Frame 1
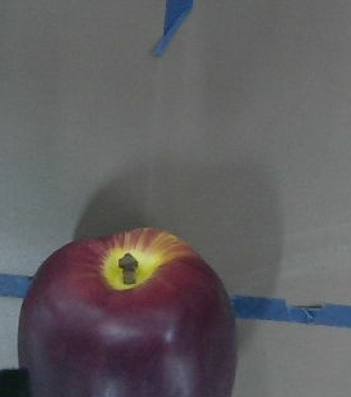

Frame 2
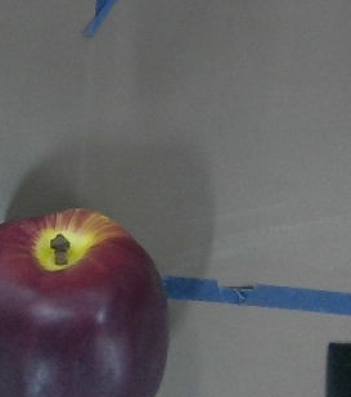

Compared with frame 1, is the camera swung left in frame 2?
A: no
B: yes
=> A
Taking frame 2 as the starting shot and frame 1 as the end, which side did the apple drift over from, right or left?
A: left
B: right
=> A
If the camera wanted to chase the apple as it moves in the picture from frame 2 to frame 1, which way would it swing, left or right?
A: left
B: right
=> B
